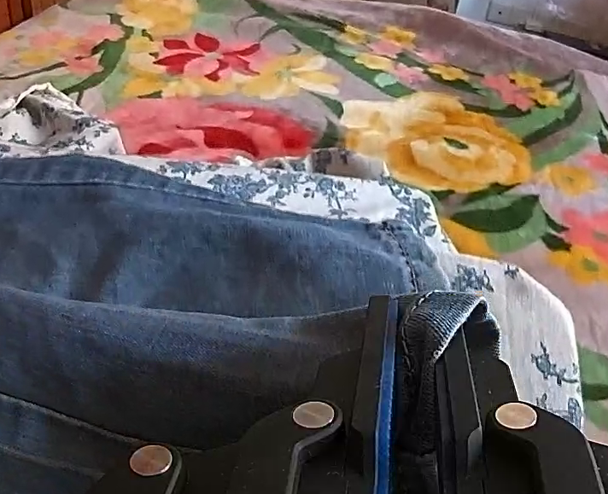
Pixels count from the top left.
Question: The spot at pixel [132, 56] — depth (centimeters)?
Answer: 94.2 centimeters

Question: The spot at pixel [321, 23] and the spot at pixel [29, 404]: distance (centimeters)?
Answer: 111.1 centimeters

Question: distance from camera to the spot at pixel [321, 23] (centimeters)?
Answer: 112.1 centimeters

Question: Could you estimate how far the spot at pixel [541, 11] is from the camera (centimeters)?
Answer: 167.1 centimeters

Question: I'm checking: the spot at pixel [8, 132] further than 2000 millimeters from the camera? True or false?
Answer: False

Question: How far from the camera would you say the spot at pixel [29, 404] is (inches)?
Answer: 5.9 inches

